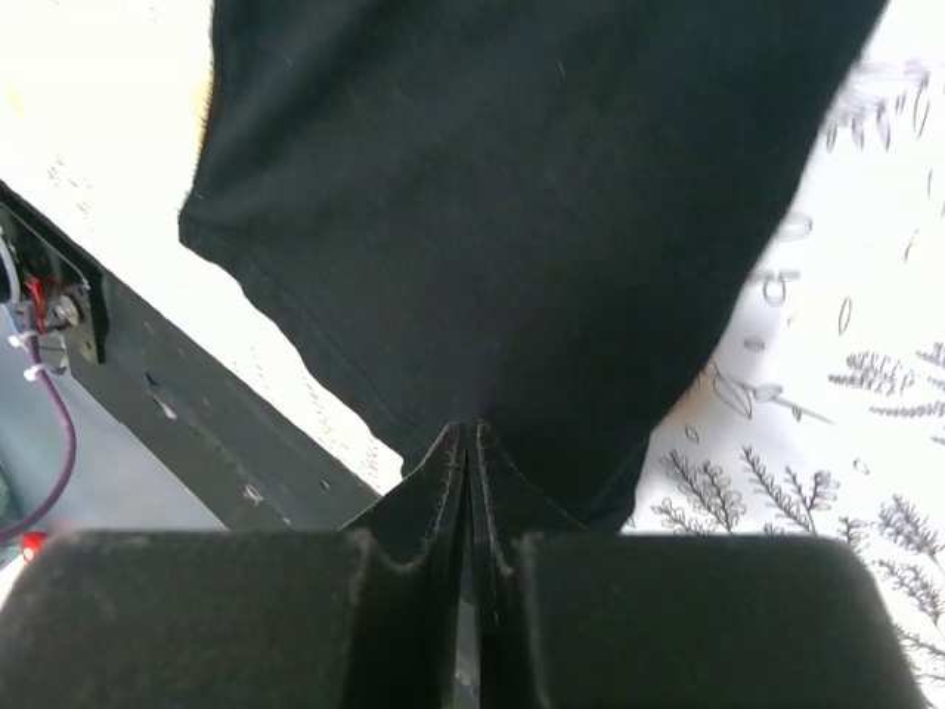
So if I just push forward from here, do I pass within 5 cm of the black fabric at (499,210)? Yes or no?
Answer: Yes
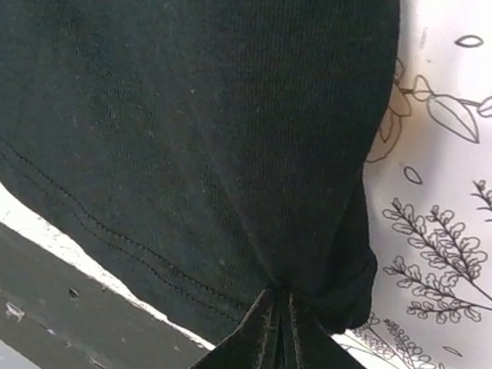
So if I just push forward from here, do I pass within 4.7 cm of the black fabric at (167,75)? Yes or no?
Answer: No
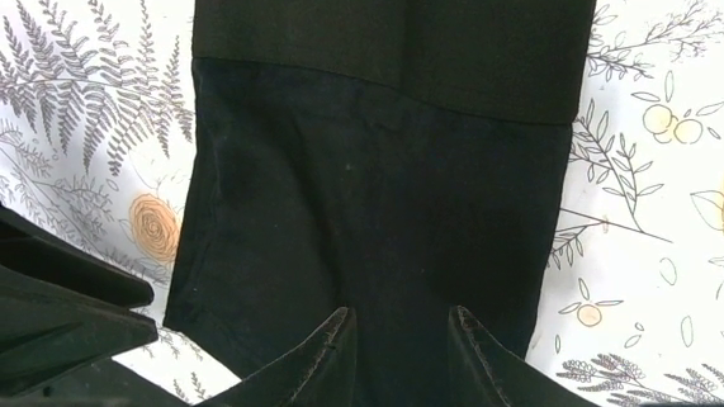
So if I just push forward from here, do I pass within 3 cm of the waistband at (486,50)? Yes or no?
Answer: No
